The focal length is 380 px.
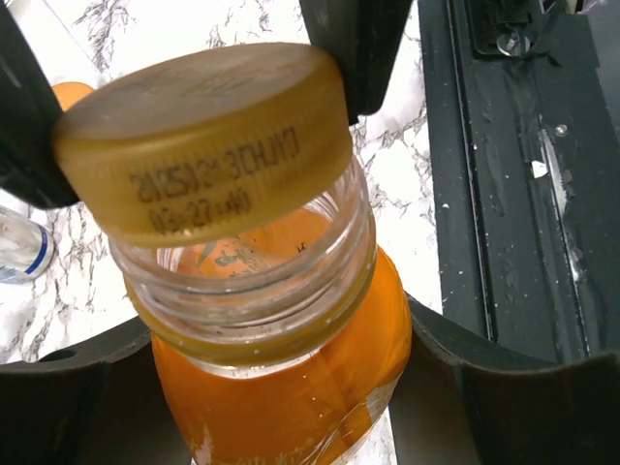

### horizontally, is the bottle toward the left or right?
left

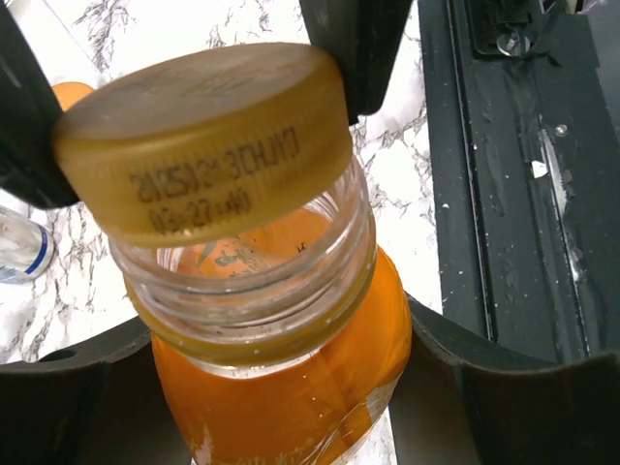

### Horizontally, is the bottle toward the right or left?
left

